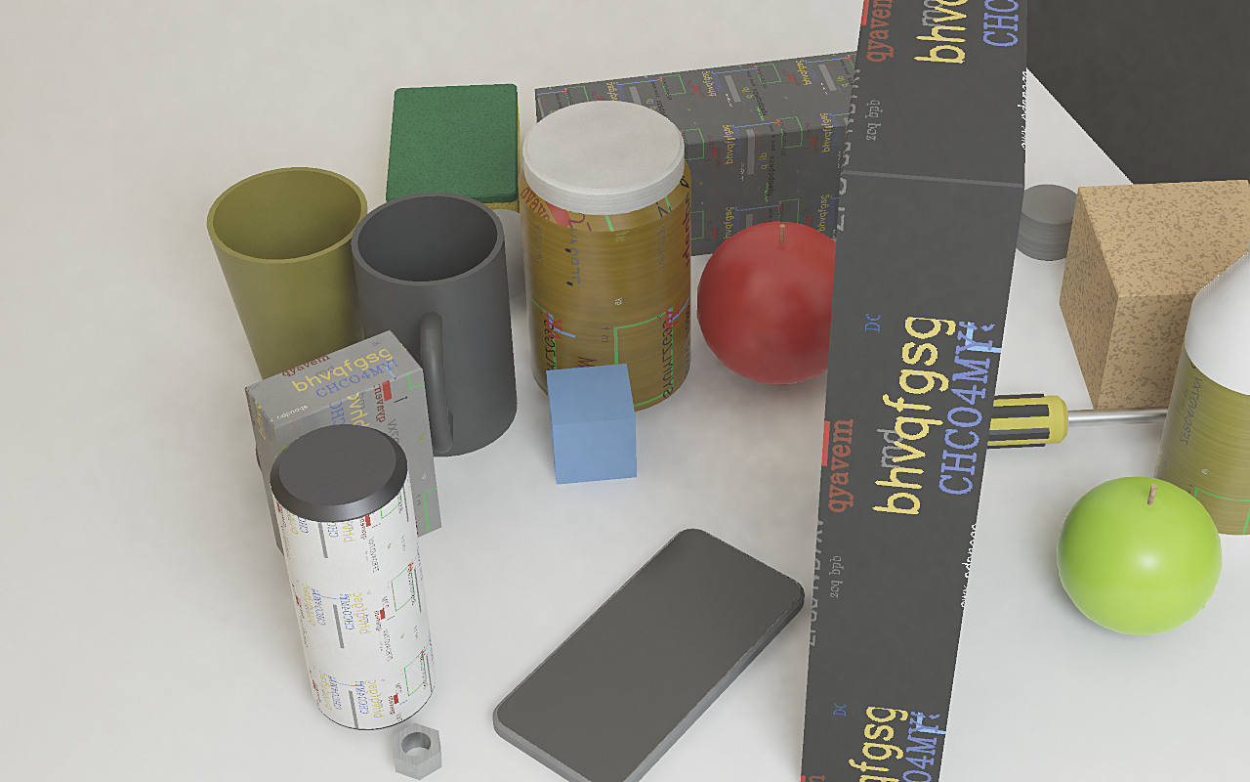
[INFO] camera depth of the nut at x=417, y=740: 806 mm
[INFO] the mug at x=445, y=311 camera distance: 879 mm
[INFO] measured depth of the spot at x=649, y=316: 915 mm
[INFO] lens-to-sponge at x=456, y=144 distance: 1074 mm
[INFO] depth to the jar at x=608, y=245: 880 mm
